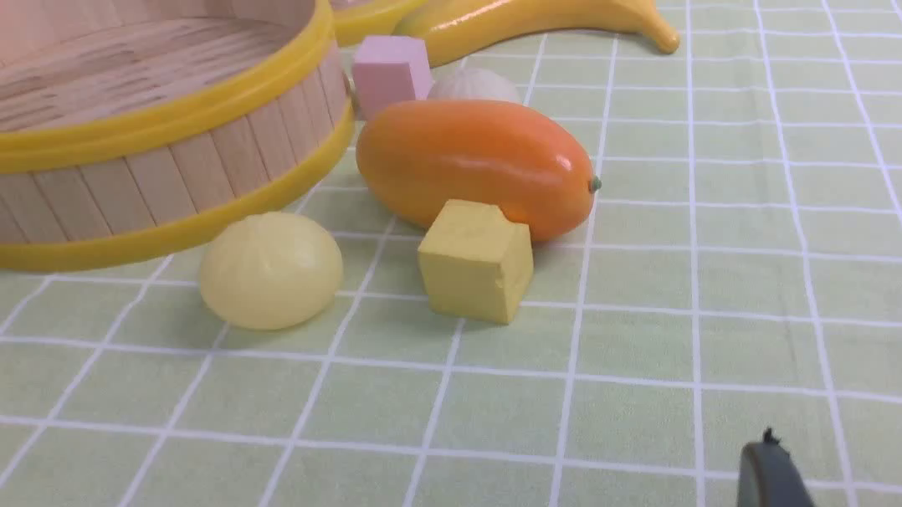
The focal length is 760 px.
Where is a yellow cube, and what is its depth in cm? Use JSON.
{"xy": [474, 260], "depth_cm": 29.2}
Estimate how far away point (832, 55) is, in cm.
44.4
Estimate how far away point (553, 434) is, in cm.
27.1
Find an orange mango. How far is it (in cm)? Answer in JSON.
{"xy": [473, 162], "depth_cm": 31.6}
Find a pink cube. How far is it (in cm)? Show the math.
Pixel: (392, 72)
Edges: (352, 81), (428, 64)
Apparent size = sqrt((428 - 352)^2 + (81 - 64)^2) = 78 px
Physical size ≈ 4.3 cm
Depth = focal length * physical size / apparent size = 760 * 4.3 / 78 = 41.9 cm
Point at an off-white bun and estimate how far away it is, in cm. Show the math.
Pixel: (474, 85)
Edges: (435, 82), (515, 86)
Apparent size = sqrt((515 - 435)^2 + (86 - 82)^2) = 80 px
Physical size ≈ 4.3 cm
Depth = focal length * physical size / apparent size = 760 * 4.3 / 80 = 40.9 cm
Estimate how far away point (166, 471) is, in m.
0.273
